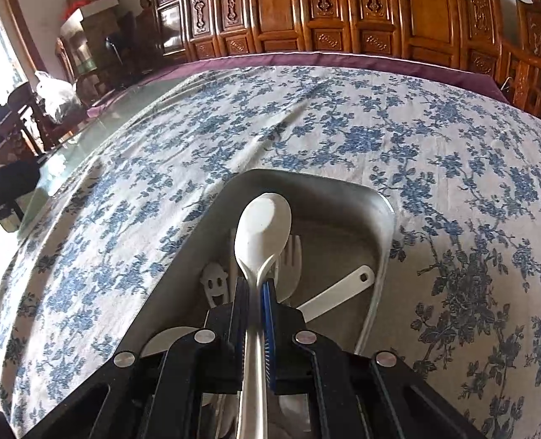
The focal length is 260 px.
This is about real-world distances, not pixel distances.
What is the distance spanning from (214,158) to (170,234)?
0.397 feet

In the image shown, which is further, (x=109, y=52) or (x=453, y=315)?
(x=109, y=52)

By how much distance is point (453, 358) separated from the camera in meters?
0.12

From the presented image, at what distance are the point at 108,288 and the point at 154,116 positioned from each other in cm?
39.3

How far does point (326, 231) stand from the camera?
0.667 ft

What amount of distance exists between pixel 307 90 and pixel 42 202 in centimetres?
55.2

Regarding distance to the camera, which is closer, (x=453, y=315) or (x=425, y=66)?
(x=453, y=315)

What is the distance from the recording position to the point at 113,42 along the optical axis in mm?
1096

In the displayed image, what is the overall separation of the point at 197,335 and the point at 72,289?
0.788 ft

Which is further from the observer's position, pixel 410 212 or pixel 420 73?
pixel 420 73

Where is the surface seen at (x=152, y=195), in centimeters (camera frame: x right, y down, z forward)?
(-14.1, -3.0, 28.8)

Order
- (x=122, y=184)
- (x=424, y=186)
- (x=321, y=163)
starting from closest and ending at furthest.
(x=424, y=186), (x=321, y=163), (x=122, y=184)

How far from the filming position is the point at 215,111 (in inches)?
16.18

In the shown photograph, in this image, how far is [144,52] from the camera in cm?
135.8

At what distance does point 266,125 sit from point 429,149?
0.22 meters

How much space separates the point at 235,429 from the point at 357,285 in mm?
122

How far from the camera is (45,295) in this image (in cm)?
21.5

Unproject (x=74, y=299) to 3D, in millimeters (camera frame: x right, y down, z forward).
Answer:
(-206, 85, 206)

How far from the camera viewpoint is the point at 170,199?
10.90 inches

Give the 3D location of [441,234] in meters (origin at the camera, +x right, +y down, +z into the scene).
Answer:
(0.149, 0.012, 0.189)

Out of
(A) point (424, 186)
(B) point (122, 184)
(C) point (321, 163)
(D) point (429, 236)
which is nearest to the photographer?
(D) point (429, 236)

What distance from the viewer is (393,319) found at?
15.5 cm

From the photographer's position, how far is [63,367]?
0.509ft
